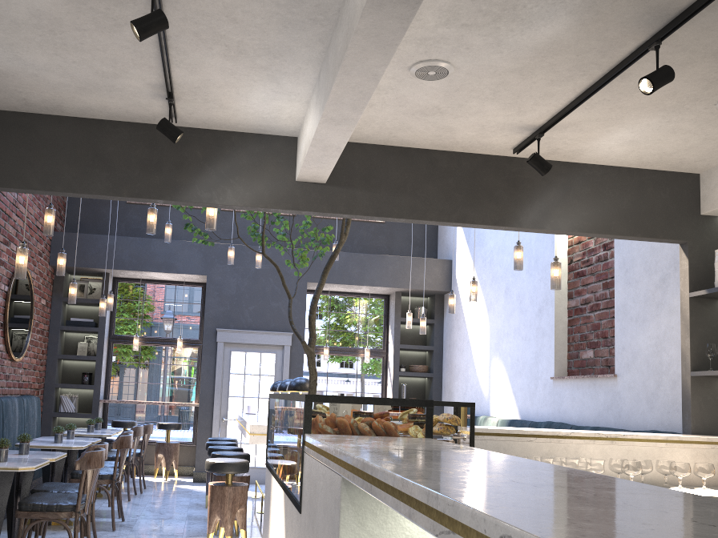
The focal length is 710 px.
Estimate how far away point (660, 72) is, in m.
3.180
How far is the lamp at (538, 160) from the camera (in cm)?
440.3
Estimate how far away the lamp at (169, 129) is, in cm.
412.1
